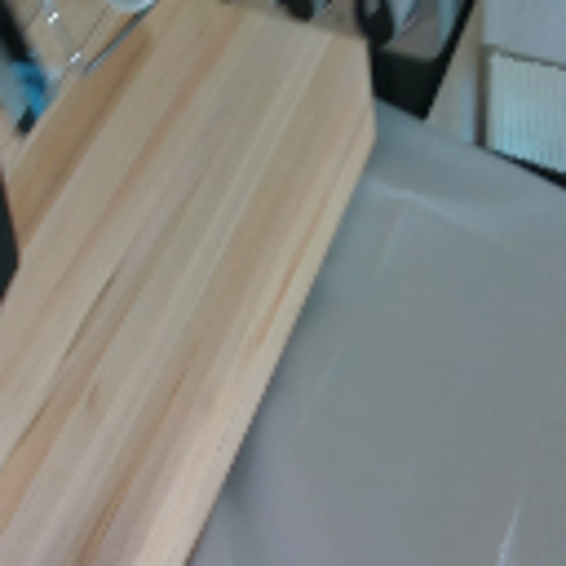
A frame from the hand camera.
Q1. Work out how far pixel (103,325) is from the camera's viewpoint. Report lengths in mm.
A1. 455 mm

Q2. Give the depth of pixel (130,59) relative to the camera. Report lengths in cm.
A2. 42.4 cm

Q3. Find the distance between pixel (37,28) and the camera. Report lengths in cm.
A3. 35.8 cm

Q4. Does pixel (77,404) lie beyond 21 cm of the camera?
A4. Yes

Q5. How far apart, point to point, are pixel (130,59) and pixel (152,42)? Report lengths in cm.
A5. 2.5 cm

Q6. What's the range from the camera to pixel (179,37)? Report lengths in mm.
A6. 459 mm

